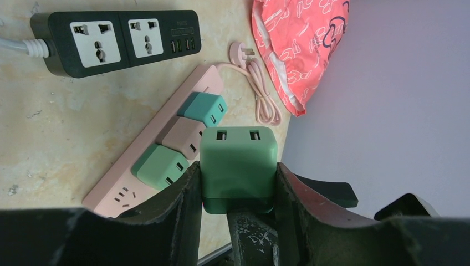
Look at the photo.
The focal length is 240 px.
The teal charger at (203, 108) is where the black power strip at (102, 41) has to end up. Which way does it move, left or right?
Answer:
right
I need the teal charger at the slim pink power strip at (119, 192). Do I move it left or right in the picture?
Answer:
left
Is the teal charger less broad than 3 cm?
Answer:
No.
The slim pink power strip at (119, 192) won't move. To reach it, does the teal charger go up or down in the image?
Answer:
down
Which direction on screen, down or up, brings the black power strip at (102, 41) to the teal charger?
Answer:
down
